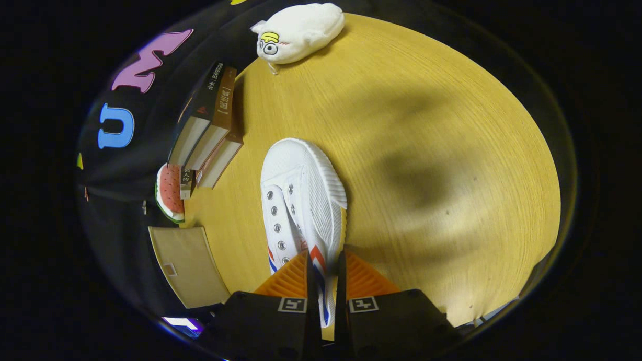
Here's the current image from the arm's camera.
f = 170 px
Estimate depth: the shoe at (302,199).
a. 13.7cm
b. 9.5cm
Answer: a
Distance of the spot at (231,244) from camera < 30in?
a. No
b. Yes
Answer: b
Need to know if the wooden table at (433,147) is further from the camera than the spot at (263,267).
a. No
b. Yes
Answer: a
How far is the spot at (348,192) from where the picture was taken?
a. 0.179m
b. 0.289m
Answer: a
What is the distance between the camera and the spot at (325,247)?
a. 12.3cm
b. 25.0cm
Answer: a
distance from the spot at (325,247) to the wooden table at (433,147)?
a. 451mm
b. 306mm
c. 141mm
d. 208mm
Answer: c
